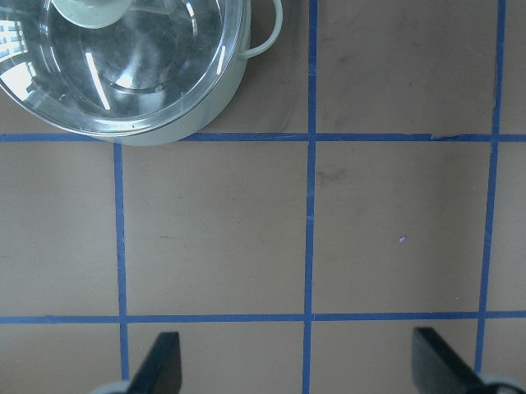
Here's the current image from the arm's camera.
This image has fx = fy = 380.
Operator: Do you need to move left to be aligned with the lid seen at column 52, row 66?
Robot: Yes.
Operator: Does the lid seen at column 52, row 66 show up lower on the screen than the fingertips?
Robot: No.
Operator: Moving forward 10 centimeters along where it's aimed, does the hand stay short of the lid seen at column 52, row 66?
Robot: Yes.
